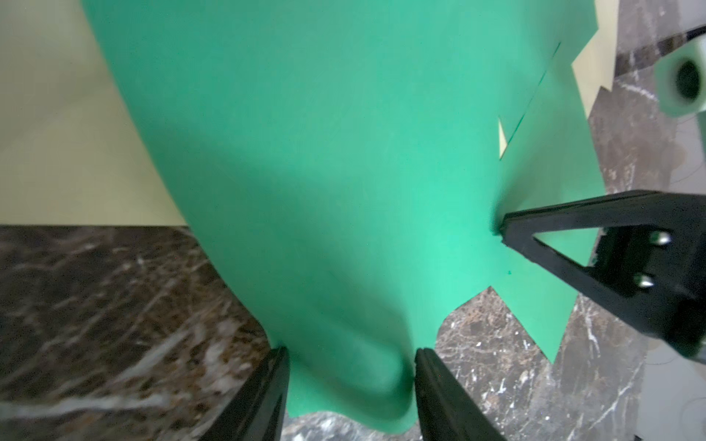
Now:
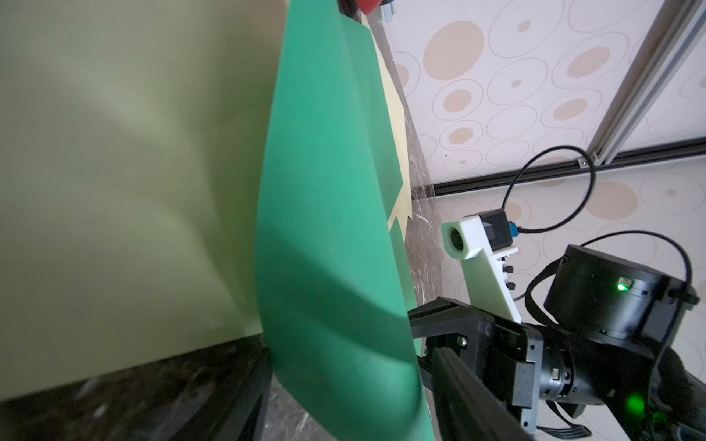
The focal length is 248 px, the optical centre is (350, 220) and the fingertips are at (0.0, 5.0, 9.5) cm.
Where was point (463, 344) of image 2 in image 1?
[662, 242]
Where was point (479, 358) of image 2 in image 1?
[694, 262]
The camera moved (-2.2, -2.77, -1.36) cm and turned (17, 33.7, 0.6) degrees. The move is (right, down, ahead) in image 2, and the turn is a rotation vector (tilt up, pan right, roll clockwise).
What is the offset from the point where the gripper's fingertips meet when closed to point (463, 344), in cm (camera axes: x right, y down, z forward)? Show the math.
Same point in image 1: (662, 242)
Lens distortion: small, but non-square pixels can throw off triangulation
Depth ≈ 17.6 cm
Right of the camera ≈ 8.1 cm
Down from the camera ≈ 8.3 cm
Offset = (right, down, depth) - fingertips = (8.1, 8.3, 17.6) - (0.0, 5.0, 9.5) = (8.1, 3.3, 8.1) cm
Would the fingertips close on that exact spot? no
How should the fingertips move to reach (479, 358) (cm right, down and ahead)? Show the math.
Same point in image 1: (694, 262)
Lens distortion: small, but non-square pixels can throw off triangulation
Depth ≈ 17.3 cm
Right of the camera ≈ 9.1 cm
Down from the camera ≈ 9.1 cm
Offset = (right, down, depth) - fingertips = (9.1, 9.1, 17.3) - (0.0, 5.0, 9.5) = (9.1, 4.1, 7.8) cm
Would the fingertips close on that exact spot? no
